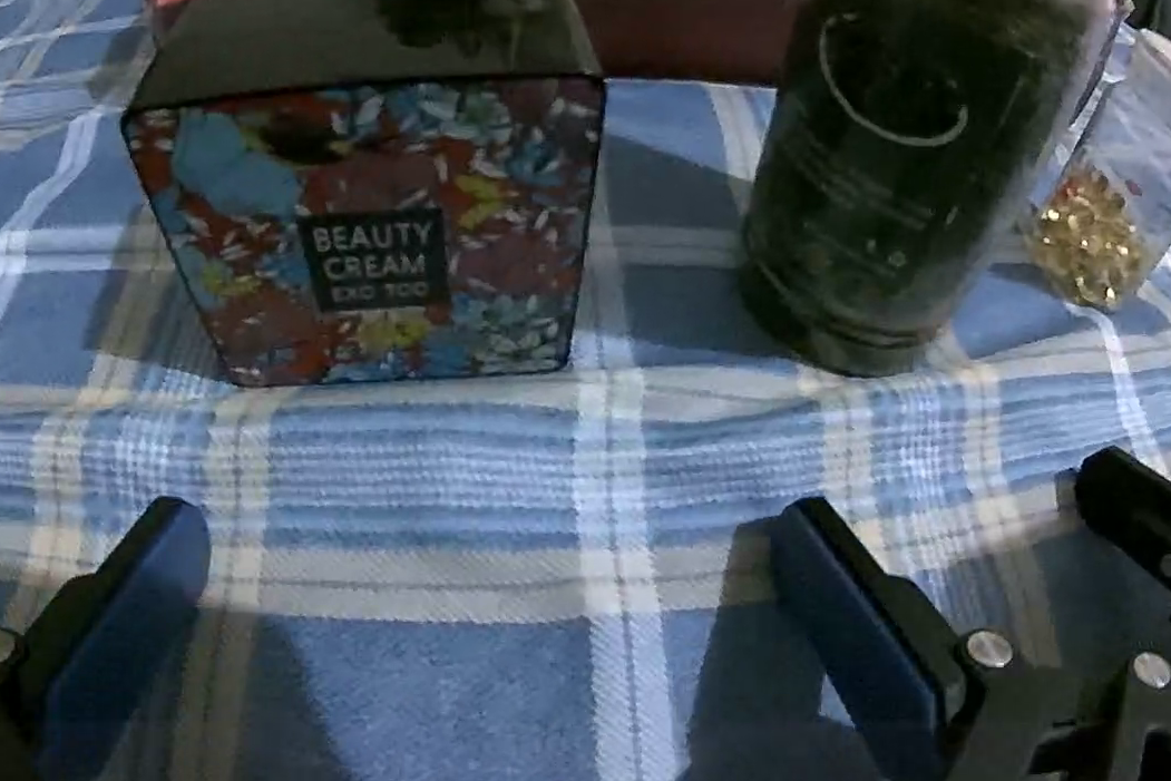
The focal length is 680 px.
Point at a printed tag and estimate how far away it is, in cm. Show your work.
Location: (372, 262)
Edge pixels: (308, 265), (446, 255)
Span in pixels = √((446 − 308)² + (265 − 255)²) = 138 px
Actual span ≈ 2.2 cm
Depth = focal length × actual span / span in pixels = 680 × 2.2 / 138 = 10.8 cm
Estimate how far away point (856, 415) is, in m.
0.125
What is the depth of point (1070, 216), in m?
0.148
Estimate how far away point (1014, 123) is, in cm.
8.3
